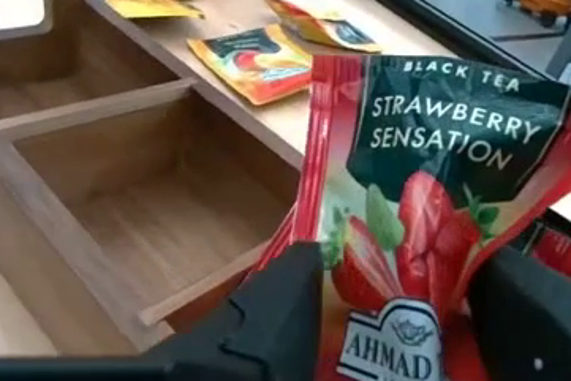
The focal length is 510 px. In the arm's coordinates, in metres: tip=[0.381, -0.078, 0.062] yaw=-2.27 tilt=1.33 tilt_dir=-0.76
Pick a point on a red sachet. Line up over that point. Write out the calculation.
Red sachet: pixel (431, 220)
Where the gripper would land: (395, 251)
Error right in the image ≈ 0.000 m
Error up in the image ≈ -0.011 m, after correcting for the viewing angle (in raw pixels, the point is above the landing spot)
Image right, in the arm's axes = (cos(yaw), sin(yaw)) = (cos(-2.27), sin(-2.27)) = (-0.644, -0.765)
Image up, in the arm's axes = (-sin(yaw), cos(yaw)) = (0.765, -0.644)
Move = error right × image right + error up × image up = 0.000 × (-0.644, -0.765) + (-0.011) × (0.765, -0.644) = (-0.008, 0.007) m
New position = tip + move = (0.381, -0.078) + (-0.008, 0.007) = (0.373, -0.071) m
Length of the move = √((-0.008)² + 0.007²) = 0.011 m
Lined up already (within 0.02 m)? 0.011 < 0.02, so yes
